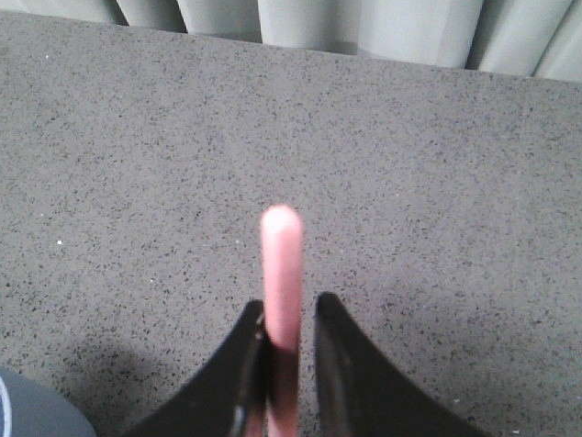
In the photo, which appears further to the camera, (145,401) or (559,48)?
(559,48)

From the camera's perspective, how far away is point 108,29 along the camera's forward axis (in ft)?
1.493

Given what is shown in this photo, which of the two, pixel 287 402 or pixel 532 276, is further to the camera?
pixel 532 276

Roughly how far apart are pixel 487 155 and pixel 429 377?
17.2 centimetres

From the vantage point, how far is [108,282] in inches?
12.47

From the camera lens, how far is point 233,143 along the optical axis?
0.369 m

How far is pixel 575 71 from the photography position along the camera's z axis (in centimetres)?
36.3

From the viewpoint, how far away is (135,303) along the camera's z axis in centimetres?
30.7

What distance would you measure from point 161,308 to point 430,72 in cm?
29.0

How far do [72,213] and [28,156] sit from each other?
0.258ft

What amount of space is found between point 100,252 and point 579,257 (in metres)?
0.327

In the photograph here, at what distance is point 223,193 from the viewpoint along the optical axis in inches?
13.63

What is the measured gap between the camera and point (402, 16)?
374 mm

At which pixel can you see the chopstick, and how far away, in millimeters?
(280, 247), 79 millimeters

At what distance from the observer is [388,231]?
318 mm

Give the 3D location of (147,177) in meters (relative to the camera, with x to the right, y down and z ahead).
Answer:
(-0.114, -0.033, 0.359)

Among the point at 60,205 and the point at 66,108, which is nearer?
the point at 60,205

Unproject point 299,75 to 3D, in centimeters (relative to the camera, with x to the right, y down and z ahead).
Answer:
(0.8, -12.7, 40.1)
